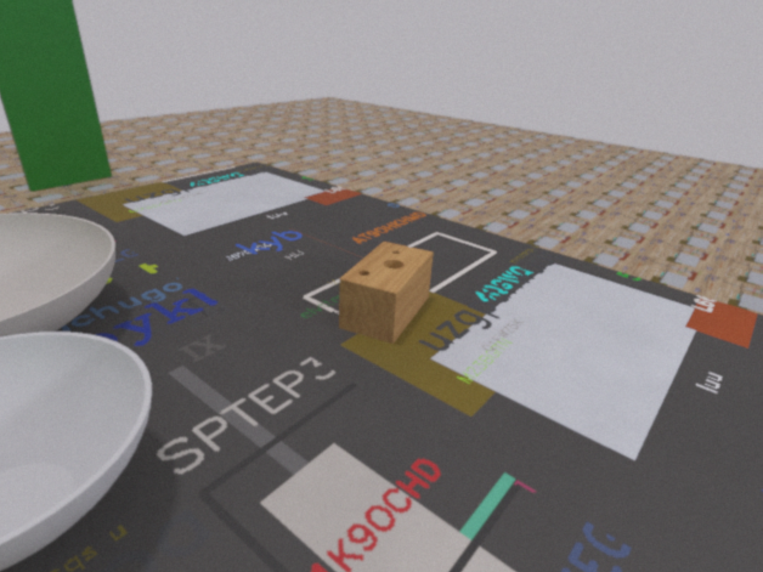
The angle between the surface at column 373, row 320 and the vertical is 0 deg.
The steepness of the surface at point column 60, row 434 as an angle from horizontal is 42 deg.
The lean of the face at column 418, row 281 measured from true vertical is 0 deg.
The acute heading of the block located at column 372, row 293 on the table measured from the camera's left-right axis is 66 deg.
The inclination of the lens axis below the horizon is 28 deg.
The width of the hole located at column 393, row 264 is 0.5 inches.
